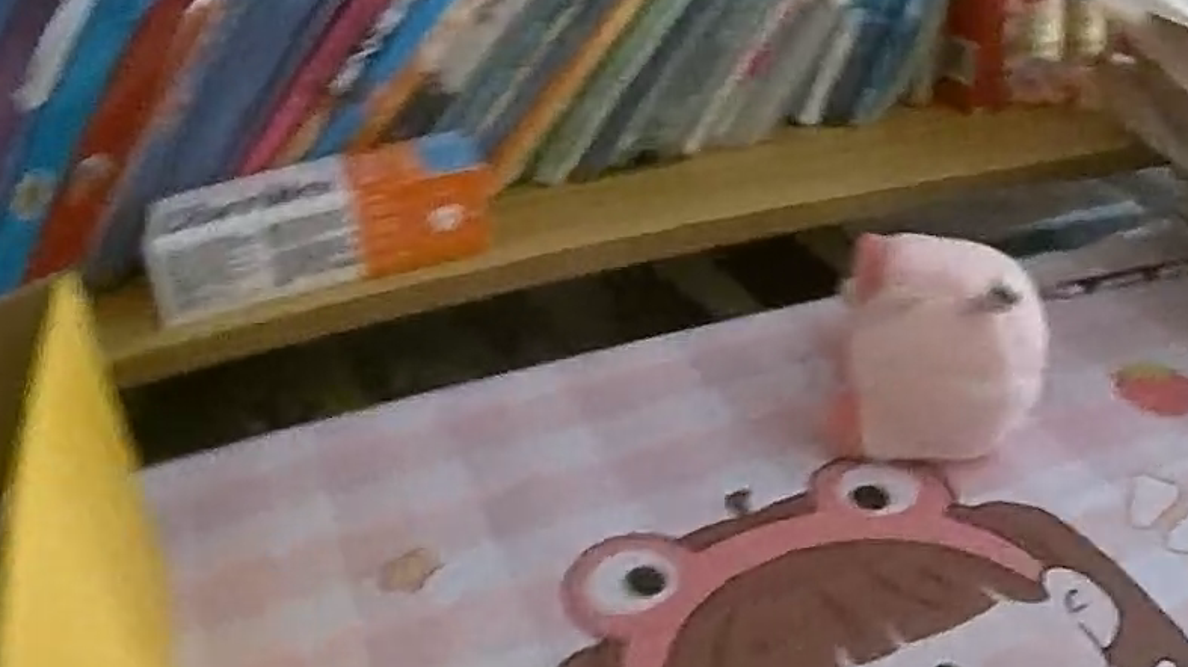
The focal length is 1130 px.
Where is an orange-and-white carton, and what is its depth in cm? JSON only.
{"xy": [319, 222], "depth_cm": 42.8}
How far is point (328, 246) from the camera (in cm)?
43.6
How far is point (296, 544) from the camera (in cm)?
37.9
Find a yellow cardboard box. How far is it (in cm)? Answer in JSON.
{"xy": [77, 524], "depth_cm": 24.7}
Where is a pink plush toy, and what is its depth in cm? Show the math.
Pixel: (944, 343)
Edges: (934, 466), (950, 237)
Size in pixels = sqrt((950 - 934)^2 + (466 - 237)^2) = 230 px
Physical size ≈ 8.3 cm
Depth = focal length * physical size / size in pixels = 1130 * 8.3 / 230 = 40.8 cm
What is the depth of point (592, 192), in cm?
51.7
